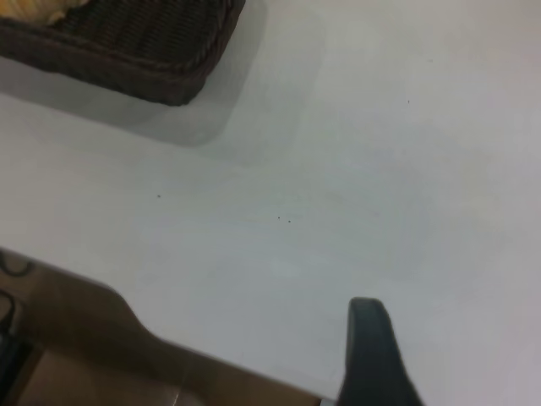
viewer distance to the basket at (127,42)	0.51 meters.
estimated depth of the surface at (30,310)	1.33 meters.
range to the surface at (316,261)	0.43 meters.
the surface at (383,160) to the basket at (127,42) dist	0.27 meters.
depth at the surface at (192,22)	0.52 meters.
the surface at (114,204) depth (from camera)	0.45 meters.
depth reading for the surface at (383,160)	0.48 meters.
